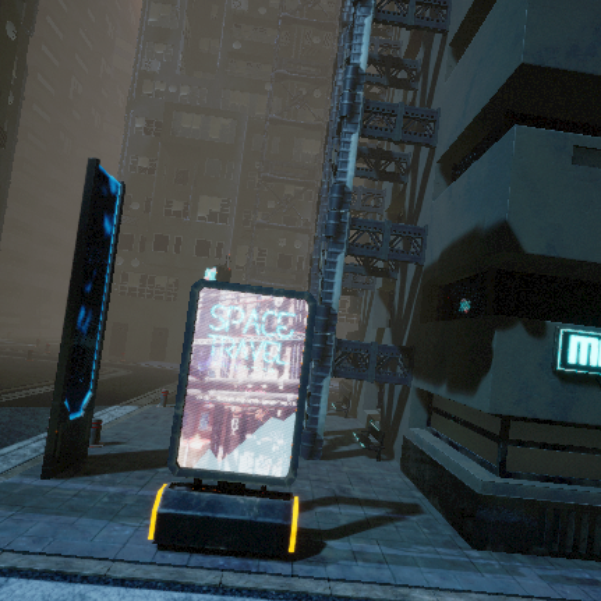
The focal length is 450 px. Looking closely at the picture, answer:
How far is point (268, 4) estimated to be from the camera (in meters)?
36.2

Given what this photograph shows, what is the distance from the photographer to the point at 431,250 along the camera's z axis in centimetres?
1050

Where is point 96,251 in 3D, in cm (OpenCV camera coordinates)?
(-373, -88, 836)

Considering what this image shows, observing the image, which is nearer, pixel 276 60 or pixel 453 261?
pixel 453 261

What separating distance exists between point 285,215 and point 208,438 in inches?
1008

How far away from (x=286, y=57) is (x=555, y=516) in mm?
35853

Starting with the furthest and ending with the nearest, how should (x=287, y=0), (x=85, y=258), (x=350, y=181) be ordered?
(x=287, y=0) → (x=350, y=181) → (x=85, y=258)

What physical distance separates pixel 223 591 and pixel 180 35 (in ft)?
131

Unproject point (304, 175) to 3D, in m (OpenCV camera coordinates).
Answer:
(0.35, -9.34, 33.92)

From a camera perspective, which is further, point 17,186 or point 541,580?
point 17,186

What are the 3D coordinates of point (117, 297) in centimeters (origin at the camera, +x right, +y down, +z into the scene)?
(-1362, -13, 3384)

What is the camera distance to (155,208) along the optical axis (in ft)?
113

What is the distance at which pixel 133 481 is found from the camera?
25.2 feet

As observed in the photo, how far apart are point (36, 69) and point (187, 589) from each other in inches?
2111

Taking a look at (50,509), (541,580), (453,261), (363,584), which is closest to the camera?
(363,584)

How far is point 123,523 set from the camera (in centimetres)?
604

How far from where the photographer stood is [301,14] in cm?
3625

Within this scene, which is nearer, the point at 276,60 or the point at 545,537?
the point at 545,537

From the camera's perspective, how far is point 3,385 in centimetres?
1574

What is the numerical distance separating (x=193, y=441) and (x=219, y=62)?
3328cm

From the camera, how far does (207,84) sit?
3552 centimetres

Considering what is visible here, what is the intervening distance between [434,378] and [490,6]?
8221 mm

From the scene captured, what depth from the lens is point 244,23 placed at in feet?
121
